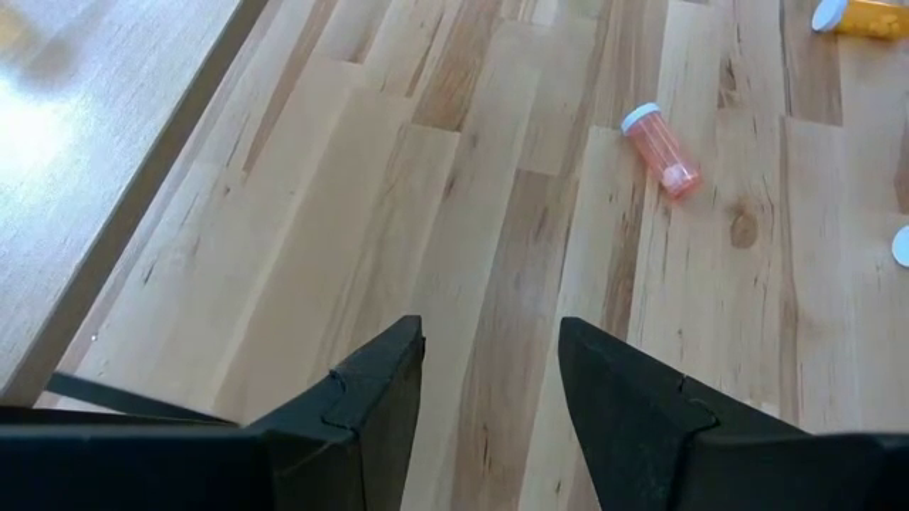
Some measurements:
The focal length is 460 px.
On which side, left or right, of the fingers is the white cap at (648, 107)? right
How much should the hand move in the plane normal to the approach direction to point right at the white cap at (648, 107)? right: 11.4cm, then up: 4.7cm
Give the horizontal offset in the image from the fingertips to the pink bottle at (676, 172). right: 13.1cm
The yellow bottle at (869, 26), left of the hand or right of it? right
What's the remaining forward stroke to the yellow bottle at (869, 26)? 28.8cm
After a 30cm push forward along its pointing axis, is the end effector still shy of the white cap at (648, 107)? no
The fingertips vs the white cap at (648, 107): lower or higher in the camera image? lower
